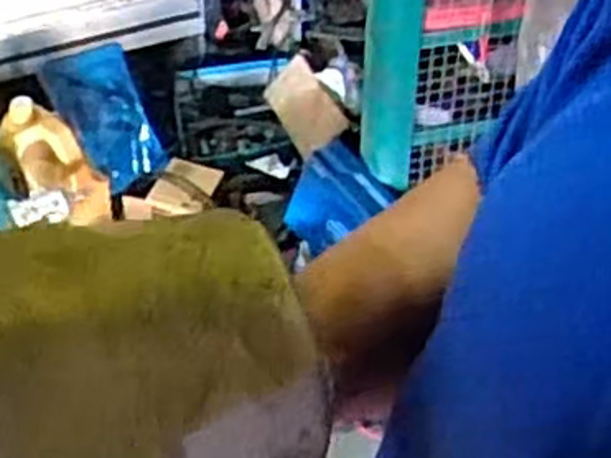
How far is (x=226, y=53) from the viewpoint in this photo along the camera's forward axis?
2.41 metres

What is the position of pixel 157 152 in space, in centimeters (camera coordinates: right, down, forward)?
(-30.1, -15.6, 216.3)

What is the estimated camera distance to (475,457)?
306 millimetres

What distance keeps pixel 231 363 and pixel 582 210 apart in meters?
0.12

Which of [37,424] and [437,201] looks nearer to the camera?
[37,424]

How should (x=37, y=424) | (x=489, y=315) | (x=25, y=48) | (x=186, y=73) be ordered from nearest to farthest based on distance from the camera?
(x=37, y=424)
(x=489, y=315)
(x=25, y=48)
(x=186, y=73)

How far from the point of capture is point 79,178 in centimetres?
186.5

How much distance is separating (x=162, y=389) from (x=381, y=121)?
1.60m

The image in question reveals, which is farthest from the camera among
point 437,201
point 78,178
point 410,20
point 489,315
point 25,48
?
point 25,48

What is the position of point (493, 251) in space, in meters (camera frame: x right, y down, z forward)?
(0.059, 0.007, 0.347)

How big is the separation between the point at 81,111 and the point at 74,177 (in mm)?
378

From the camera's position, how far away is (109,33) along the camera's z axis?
2194 mm

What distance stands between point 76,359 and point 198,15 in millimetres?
2176

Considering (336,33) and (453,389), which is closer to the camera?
(453,389)

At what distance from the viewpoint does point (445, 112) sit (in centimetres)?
181.2

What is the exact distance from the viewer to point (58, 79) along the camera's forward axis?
217.0 centimetres

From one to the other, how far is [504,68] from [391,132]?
0.21 meters

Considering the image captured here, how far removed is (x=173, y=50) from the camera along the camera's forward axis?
7.667 feet

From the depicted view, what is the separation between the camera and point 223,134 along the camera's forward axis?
7.307ft

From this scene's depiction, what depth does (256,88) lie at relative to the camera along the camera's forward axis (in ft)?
7.93

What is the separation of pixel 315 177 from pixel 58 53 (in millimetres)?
663

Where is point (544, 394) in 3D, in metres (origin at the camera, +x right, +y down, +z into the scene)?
(0.061, 0.042, 0.280)

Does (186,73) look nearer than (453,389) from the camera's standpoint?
No
